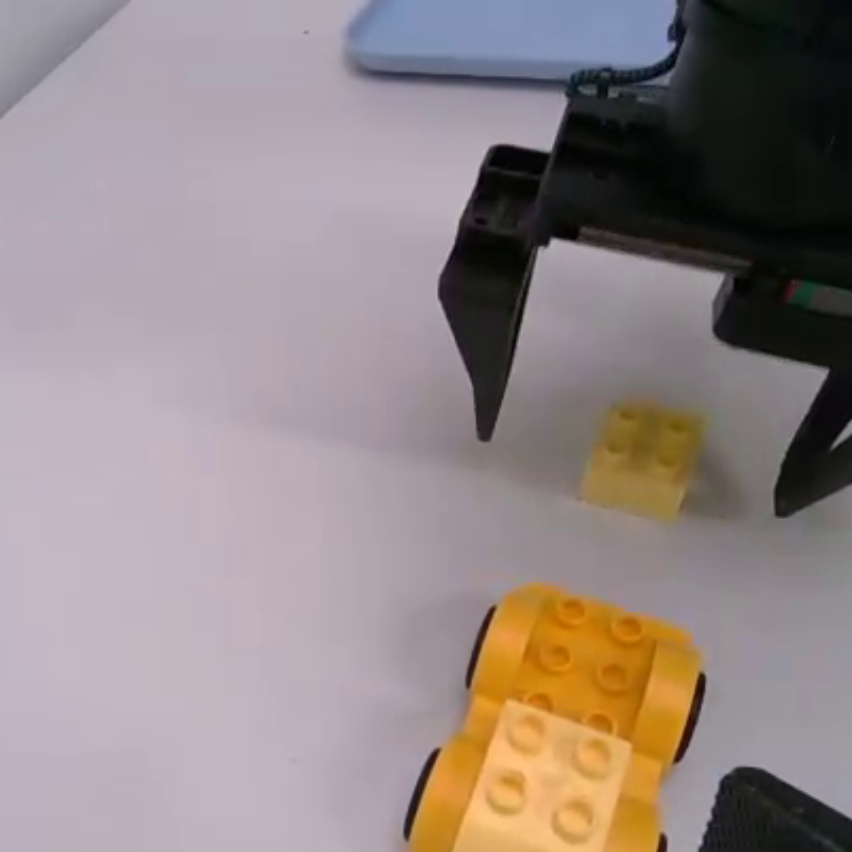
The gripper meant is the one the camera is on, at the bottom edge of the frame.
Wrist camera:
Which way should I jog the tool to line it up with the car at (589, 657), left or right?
Right
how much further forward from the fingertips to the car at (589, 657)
12.1 centimetres
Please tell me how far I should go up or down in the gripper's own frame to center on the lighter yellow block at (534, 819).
7.4 centimetres down
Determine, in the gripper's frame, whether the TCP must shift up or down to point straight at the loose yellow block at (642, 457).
Down
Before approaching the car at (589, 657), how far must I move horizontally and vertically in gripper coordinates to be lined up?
8.0 centimetres to the right; 6.5 centimetres down
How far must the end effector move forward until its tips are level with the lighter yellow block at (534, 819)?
7.1 centimetres
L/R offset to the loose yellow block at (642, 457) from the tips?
11.3 centimetres to the right
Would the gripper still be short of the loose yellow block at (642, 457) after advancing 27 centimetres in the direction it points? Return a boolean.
False
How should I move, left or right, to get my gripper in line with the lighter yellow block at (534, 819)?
Right
